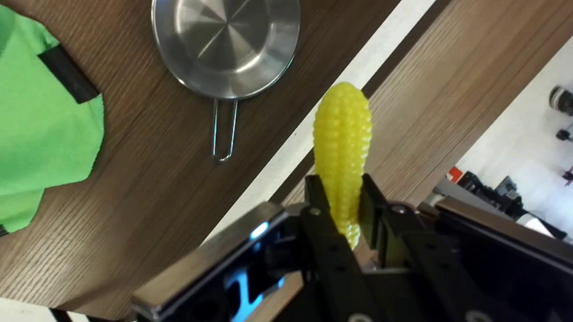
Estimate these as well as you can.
Prompt: What's the depth of pixel (253,170) in this frame? Round it. Tell me briefly.
Response: Looks like 40cm.

Prompt: Is a pan in the frame?
Response: yes

Prompt: Is the distance from the camera to pixel (55,199) greater than the distance to pixel (462,226)?
Response: yes

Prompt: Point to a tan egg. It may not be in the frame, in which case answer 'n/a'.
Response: n/a

